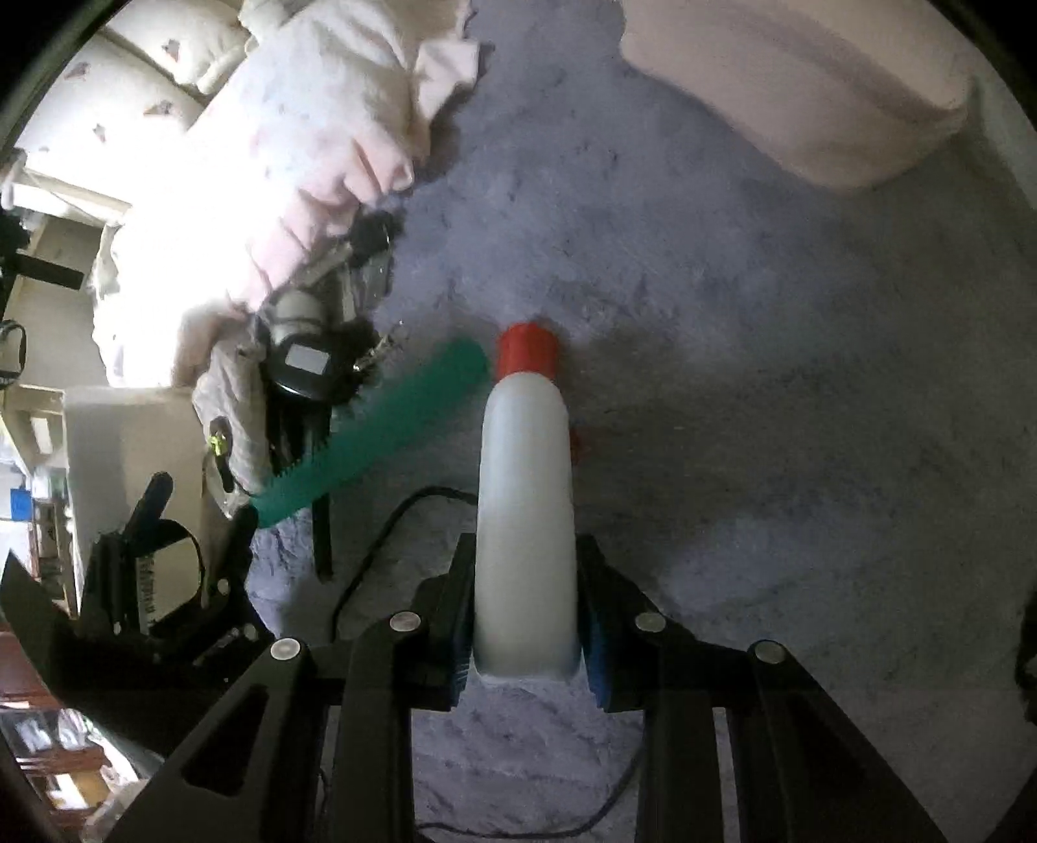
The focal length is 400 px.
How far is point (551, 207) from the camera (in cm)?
16.1
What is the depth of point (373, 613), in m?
0.189
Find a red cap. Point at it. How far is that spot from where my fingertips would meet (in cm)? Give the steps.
Where the fingertips would meet: pixel (531, 554), depth ≈ 12.9 cm
Red cap: pixel (527, 346), depth ≈ 14.0 cm
Forward = object depth - fingertip depth = 14.0 - 12.9 = 1.1 cm
Right of the fingertips ≈ -0.2 cm
Down from the fingertips ≈ -7.1 cm
Straight-line distance = √(forward² + right² + down²) = √(1.1² + (-0.2)² + (-7.1)²) = 7.2 cm
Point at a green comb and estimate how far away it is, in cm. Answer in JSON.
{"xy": [408, 405], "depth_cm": 17.8}
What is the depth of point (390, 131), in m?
0.158
